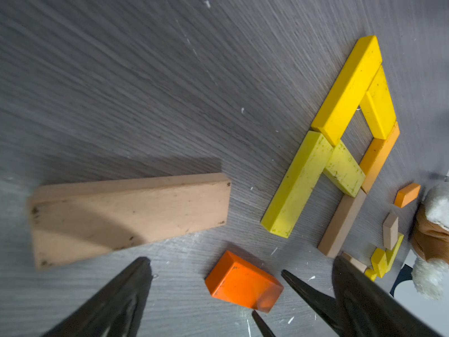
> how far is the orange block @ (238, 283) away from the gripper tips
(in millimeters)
about 64 millimetres
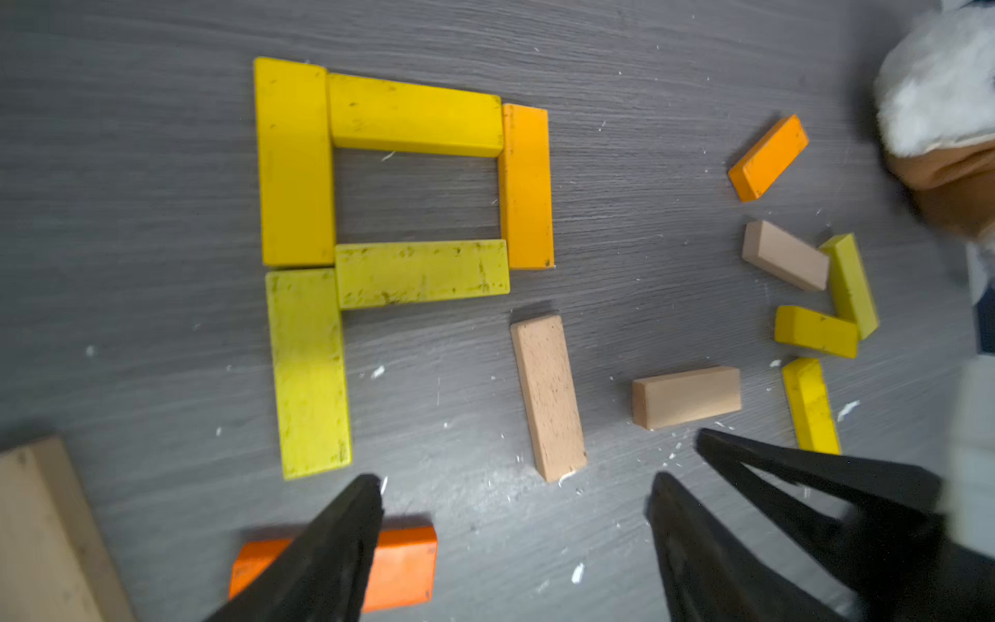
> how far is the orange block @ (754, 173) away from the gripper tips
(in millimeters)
about 307 millimetres
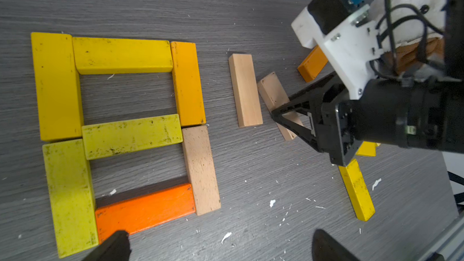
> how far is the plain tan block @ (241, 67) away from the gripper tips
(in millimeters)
about 204 millimetres
